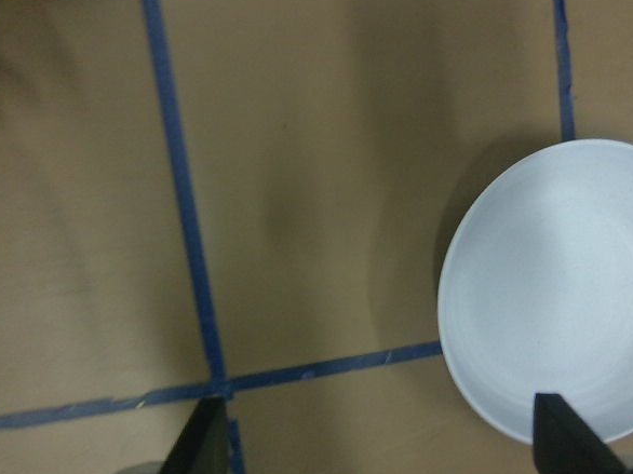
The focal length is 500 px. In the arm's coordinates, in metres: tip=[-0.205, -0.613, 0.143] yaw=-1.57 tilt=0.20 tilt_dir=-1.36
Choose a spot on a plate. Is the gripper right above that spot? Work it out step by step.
Plate: pixel (557, 296)
Where the gripper would land: (312, 304)
Offset right in the picture ≈ 0.166 m
Offset up in the picture ≈ -0.004 m
Picture right, in the arm's axes = (cos(yaw), sin(yaw)) = (cos(-1.57), sin(-1.57)) = (0.001, -1.000)
Picture up, in the arm's axes = (-sin(yaw), cos(yaw)) = (1.000, 0.001)
Move = offset right × picture right + offset up × picture up = 0.166 × (0.001, -1.000) + (-0.004) × (1.000, 0.001) = (-0.004, -0.166) m
Goal = tip + move = (-0.205, -0.613) + (-0.004, -0.166) = (-0.209, -0.779) m
Length of the move = √((-0.004)² + (-0.166)²) = 0.166 m
Lined up (within 0.02 m)? 0.166 ≥ 0.02, so no
